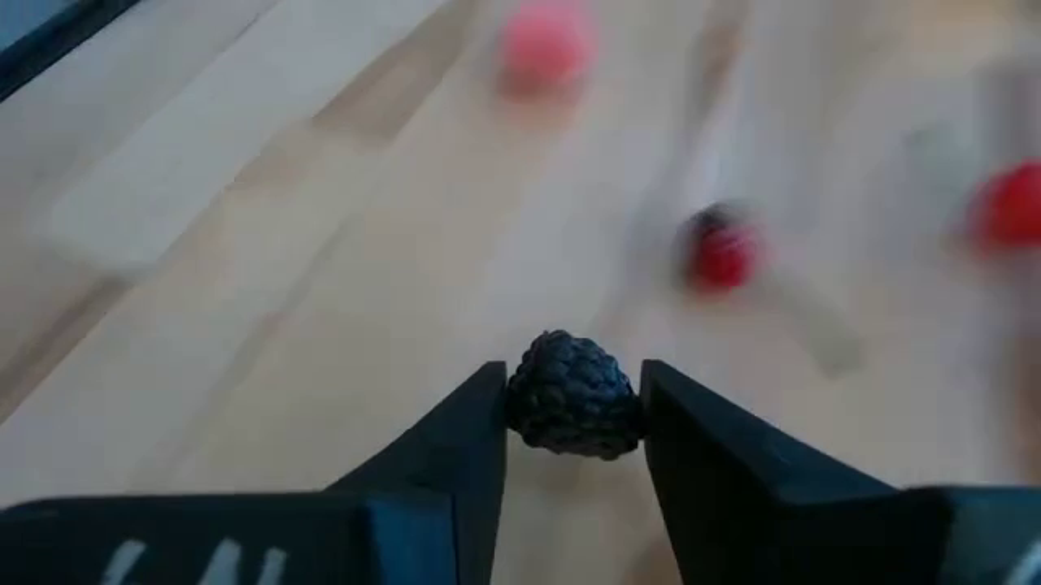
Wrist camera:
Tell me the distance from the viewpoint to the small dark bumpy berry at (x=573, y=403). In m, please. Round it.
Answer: Roughly 0.10 meters
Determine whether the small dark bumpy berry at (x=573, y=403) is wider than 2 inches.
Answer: No
